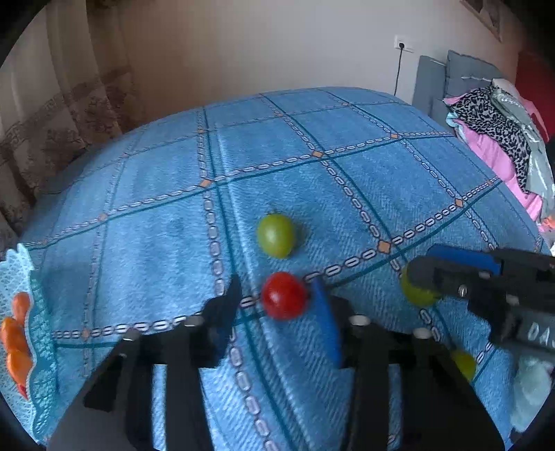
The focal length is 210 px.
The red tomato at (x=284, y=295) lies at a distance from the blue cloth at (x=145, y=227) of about 14.3 cm.
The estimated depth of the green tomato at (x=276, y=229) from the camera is 14.0 cm.
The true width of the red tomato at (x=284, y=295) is 2.6 cm.
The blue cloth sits 17.2 cm from the camera.
